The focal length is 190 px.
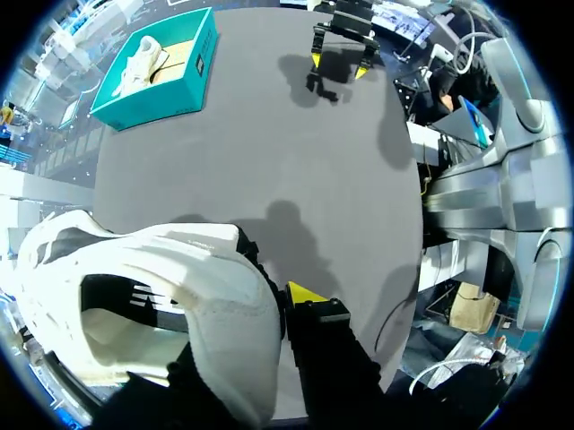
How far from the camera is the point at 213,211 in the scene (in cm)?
39.9

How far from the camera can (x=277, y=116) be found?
1.376 ft

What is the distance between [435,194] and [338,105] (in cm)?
59.8

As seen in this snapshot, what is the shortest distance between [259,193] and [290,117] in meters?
0.204

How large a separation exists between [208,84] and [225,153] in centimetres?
23.0

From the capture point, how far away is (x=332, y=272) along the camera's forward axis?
0.417 metres

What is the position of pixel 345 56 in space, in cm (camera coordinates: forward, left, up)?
(44.8, -21.9, 53.3)

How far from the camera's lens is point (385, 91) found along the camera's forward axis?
1.492 ft

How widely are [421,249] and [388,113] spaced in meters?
0.421

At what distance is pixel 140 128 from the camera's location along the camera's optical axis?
38.2 cm

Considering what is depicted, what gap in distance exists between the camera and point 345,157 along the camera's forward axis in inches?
16.97

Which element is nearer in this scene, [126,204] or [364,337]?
[126,204]

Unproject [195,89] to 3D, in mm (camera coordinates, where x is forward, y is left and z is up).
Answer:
(336, 198, 290)

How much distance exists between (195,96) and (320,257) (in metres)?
0.475

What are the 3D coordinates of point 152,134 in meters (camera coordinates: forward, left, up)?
(0.386, 0.341, 0.211)

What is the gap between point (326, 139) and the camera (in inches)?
16.86

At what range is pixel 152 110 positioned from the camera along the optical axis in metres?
0.341

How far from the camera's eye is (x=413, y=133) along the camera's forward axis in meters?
0.693

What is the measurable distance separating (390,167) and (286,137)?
290 mm

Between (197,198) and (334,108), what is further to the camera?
(334,108)
